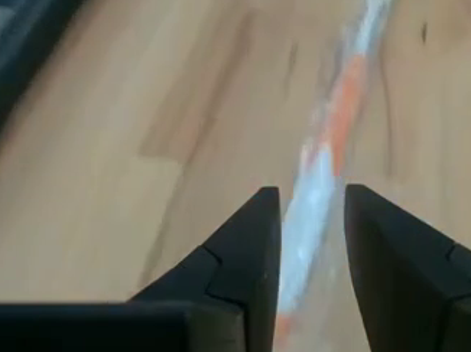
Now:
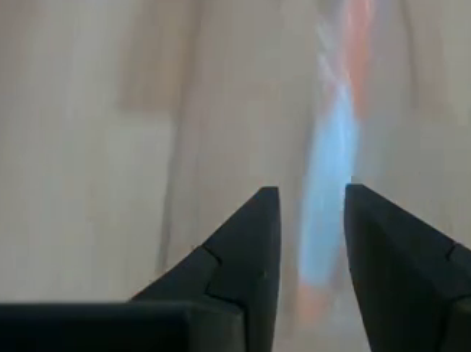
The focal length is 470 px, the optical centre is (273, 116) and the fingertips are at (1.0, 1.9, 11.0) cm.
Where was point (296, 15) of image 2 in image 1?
[300, 99]
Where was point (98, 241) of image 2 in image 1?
[93, 260]
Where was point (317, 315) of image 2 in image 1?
[285, 343]
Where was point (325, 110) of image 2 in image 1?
[310, 167]
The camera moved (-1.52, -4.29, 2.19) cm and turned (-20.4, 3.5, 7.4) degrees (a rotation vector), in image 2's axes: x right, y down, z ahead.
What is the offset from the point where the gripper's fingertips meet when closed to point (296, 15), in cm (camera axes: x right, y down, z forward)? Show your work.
Same point in image 1: (300, 99)
Lens distortion: small
With the camera's turn undone = (300, 99) rotated by (20.4, -3.5, -7.4) degrees = (258, -80)
Shift in y = -80 - 15 = -95 px
Pixels from centre = -80 - 116 = -196 px
Depth = (focal length * move down - pixels from centre * move ahead) / shift = (470 * (-4.29) - (-196) * 2.19) / (-95) = (-2016.3 - (-429.24)) / (-95) = -1587.06 / (-95) = 16.7 cm
Right of the camera = (x - centre x) * depth / focal length = (296 - 273) * 16.7 / 470 = 0.8 cm
Down from the camera = (y - centre y) * depth / focal length = (15 - 116) * 16.7 / 470 = -3.6 cm
From the fingertips = (right, down, depth) - fingertips = (0.8, -3.6, 16.7) - (1.0, 1.9, 11.0) = (-0.2, -5.5, 5.7) cm
Would closing now pinch that exact spot? no
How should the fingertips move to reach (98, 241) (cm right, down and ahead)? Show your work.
Same point in image 1: (93, 260)
Lens distortion: small
With the camera's turn undone = (93, 260) rotated by (20.4, -3.5, -7.4) degrees = (78, 113)
Shift in y = 113 - 241 = -128 px
Pixels from centre = 113 - 116 = -3 px
Depth = (focal length * move down - pixels from centre * move ahead) / shift = (470 * (-4.29) - (-3) * 2.19) / (-128) = (-2016.3 - (-6.57)) / (-128) = -2009.73 / (-128) = 15.7 cm
Right of the camera = (x - centre x) * depth / focal length = (98 - 273) * 15.7 / 470 = -5.8 cm
Down from the camera = (y - centre y) * depth / focal length = (241 - 116) * 15.7 / 470 = 4.2 cm
From the fingertips = (right, down, depth) - fingertips = (-5.8, 4.2, 15.7) - (1.0, 1.9, 11.0) = (-6.8, 2.3, 4.7) cm
Would closing now pinch that exact spot? no
